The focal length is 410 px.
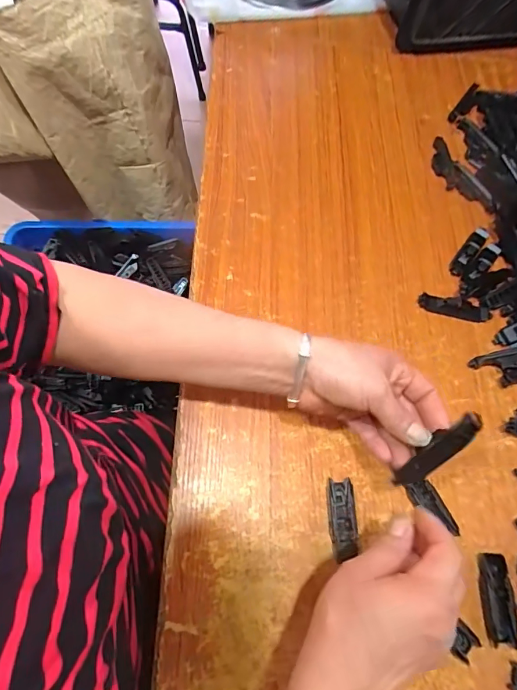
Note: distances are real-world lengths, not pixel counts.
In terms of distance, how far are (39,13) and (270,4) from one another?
0.338 meters

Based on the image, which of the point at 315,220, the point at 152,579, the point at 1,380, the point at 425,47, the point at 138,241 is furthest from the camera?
the point at 138,241

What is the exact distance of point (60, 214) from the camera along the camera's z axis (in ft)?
2.629

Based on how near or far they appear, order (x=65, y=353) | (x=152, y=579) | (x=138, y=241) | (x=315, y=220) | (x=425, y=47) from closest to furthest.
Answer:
(x=65, y=353) < (x=152, y=579) < (x=315, y=220) < (x=425, y=47) < (x=138, y=241)

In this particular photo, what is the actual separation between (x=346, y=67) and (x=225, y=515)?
0.608m

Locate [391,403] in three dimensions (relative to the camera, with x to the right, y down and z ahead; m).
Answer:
(0.101, 0.044, 0.320)

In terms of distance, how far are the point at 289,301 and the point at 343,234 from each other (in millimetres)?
116

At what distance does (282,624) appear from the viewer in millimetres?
344

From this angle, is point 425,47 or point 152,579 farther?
point 425,47

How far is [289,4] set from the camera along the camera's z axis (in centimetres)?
62.9

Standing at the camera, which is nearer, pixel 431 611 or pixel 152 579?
pixel 431 611

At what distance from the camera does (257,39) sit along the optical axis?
1.963 feet

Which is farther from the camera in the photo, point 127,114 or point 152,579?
point 127,114

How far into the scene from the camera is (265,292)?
0.458 meters

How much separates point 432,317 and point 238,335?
0.252m

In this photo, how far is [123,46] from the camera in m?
0.578

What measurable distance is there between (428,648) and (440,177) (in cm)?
50.4

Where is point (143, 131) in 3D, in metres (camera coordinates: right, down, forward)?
(-0.191, -0.355, 0.670)

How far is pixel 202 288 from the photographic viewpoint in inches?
17.84

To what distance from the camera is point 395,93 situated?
58.2 centimetres

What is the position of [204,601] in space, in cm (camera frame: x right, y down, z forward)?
(-4.4, 21.0, 34.3)

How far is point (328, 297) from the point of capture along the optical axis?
0.462m

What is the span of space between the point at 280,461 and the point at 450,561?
158 millimetres
